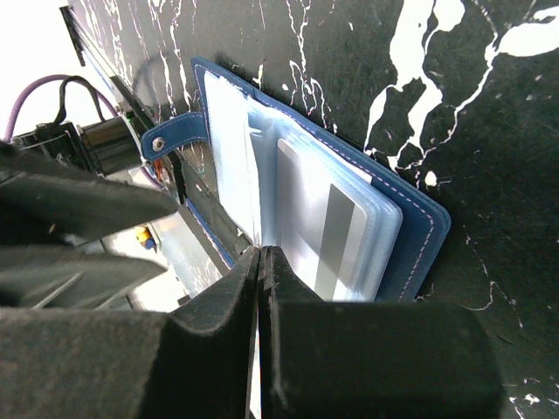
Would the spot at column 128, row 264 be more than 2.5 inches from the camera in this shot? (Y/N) Y.
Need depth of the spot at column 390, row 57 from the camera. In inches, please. 3.7 inches.
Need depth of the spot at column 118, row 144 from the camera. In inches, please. 14.8 inches.
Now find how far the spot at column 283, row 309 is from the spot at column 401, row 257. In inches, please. 3.6 inches.
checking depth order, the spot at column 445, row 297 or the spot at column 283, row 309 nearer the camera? The spot at column 283, row 309.
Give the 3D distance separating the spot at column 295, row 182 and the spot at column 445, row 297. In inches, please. 2.8 inches.
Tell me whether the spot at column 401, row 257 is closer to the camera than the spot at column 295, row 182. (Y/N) Y.
